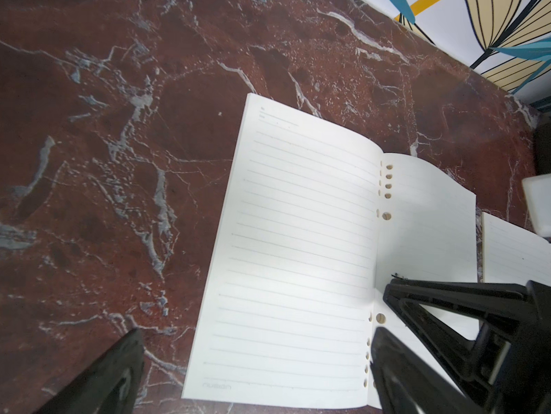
(1) depth of the surface at (35, 90)
Solution: The surface at (35, 90) sits about 130 millimeters away.
(2) Tell me how far it is between the surface at (423, 238) and the surface at (493, 318).
Solution: About 98 millimeters apart.
(3) In this image, which is closer: the surface at (74, 243) or the surface at (423, 238)?
Solution: It looks like the surface at (74, 243) is nearer.
(4) Identify whichever of the surface at (493, 318) and the surface at (26, 383) lies farther from the camera.
Solution: Looks like the surface at (493, 318).
(5) Guess how far the surface at (206, 90) is from the lens.
Solution: About 178 millimeters.
